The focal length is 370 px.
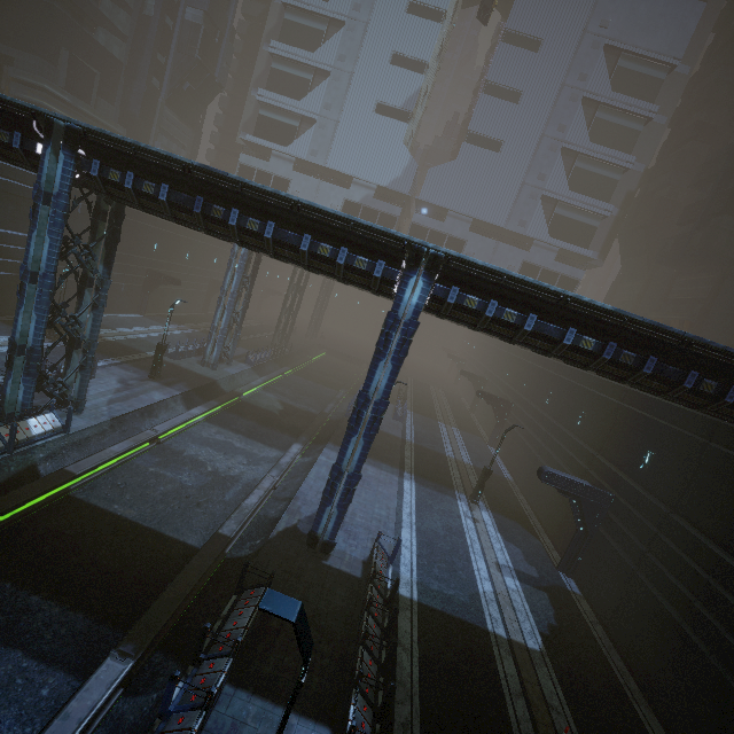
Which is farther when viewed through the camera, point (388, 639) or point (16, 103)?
point (16, 103)

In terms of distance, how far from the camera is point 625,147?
4625cm

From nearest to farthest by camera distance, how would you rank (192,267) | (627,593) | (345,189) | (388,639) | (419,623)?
(388,639) → (419,623) → (627,593) → (192,267) → (345,189)

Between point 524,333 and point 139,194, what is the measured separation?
14.5 metres

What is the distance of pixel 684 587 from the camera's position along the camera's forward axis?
13.2 meters

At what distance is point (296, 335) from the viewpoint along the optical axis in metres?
58.8

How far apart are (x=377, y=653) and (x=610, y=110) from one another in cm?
6136

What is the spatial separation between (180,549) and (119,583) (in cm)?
218

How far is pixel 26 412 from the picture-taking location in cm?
1502

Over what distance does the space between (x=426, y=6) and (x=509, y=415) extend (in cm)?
5167

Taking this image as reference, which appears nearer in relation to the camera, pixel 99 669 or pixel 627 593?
pixel 99 669

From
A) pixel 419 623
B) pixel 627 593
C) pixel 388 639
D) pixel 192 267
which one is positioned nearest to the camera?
pixel 388 639

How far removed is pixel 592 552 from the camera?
18375mm

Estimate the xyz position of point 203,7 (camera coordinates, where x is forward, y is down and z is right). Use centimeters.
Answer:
(4441, -4350, -1977)

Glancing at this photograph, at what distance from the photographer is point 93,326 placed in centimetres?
1686

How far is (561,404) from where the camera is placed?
2689cm

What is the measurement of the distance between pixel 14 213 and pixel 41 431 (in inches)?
742

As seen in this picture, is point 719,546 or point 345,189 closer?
point 719,546

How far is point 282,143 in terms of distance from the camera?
51094 millimetres

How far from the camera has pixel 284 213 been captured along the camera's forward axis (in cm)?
1230

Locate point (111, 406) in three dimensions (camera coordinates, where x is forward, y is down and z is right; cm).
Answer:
(1939, 209, -1348)

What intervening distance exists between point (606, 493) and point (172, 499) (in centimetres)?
2025

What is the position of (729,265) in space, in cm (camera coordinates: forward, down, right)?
(3525, -975, 3486)
